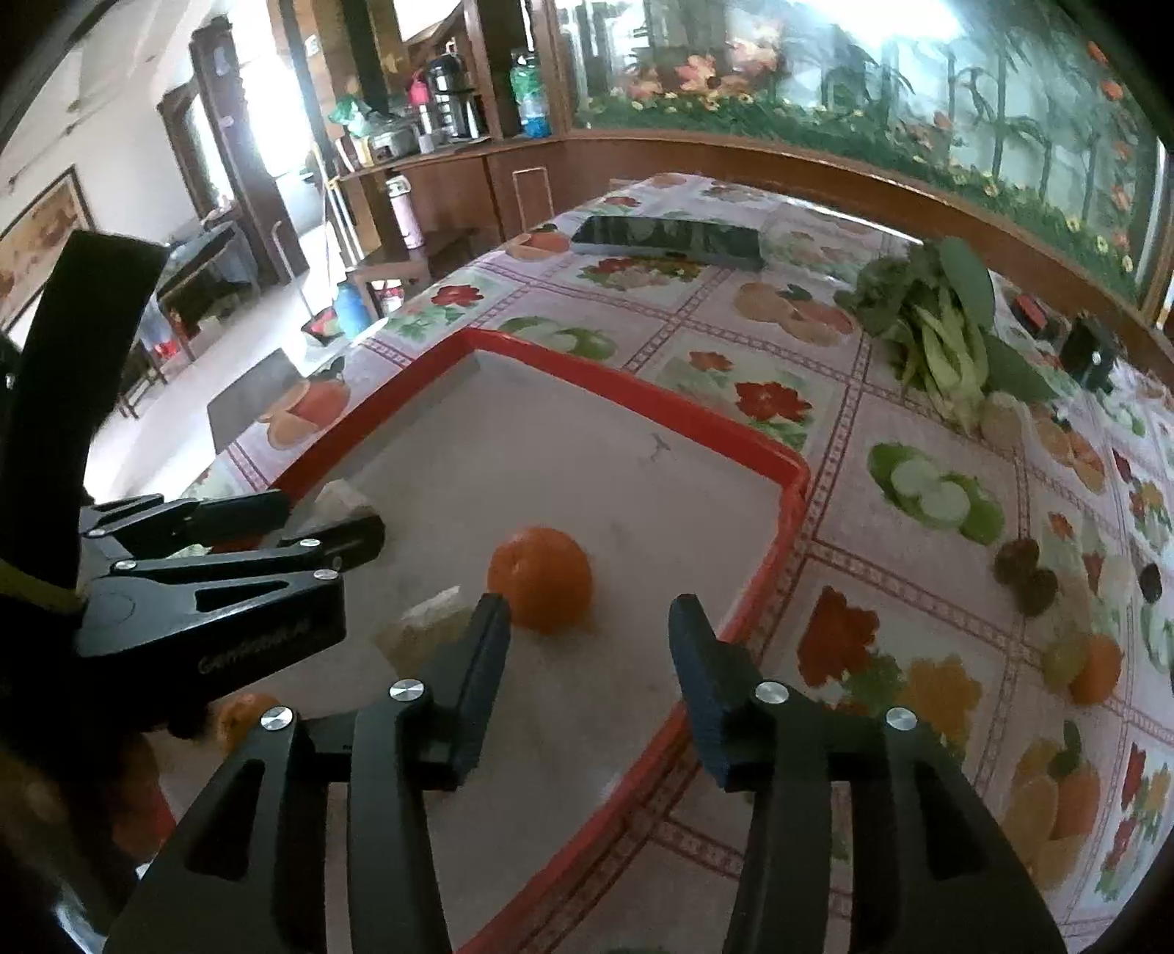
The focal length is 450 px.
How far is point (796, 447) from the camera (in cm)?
20.0
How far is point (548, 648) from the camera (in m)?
0.155
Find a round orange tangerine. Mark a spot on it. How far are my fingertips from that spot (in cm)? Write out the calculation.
Where the fingertips would meet: at (587, 613), depth ≈ 12.9 cm
Round orange tangerine: at (540, 578), depth ≈ 14.2 cm
Ahead = object depth − fingertip depth = 14.2 − 12.9 = 1.3 cm
Right of the fingertips ≈ -1.5 cm
Down from the fingertips ≈ -0.8 cm
Distance = √(ahead² + right² + down²) = √(1.3² + (-1.5)² + (-0.8)²) = 2.1 cm
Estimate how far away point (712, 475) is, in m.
0.190
